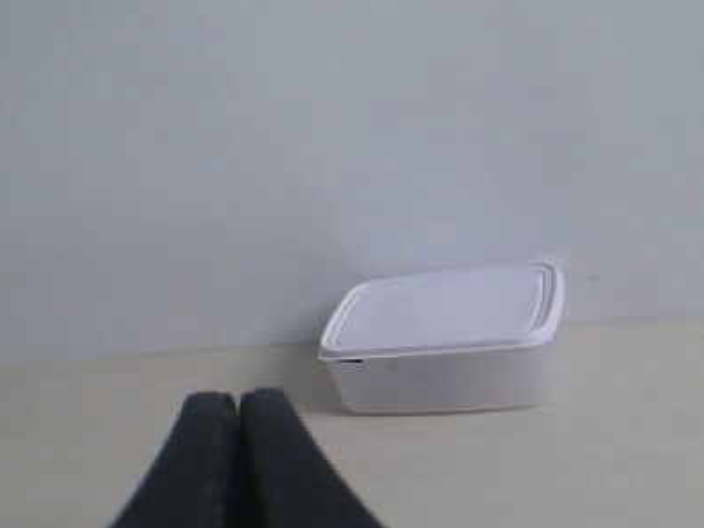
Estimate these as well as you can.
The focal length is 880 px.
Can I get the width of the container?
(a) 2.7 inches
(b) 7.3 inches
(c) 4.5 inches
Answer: b
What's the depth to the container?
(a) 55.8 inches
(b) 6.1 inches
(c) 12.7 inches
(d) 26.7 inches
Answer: d
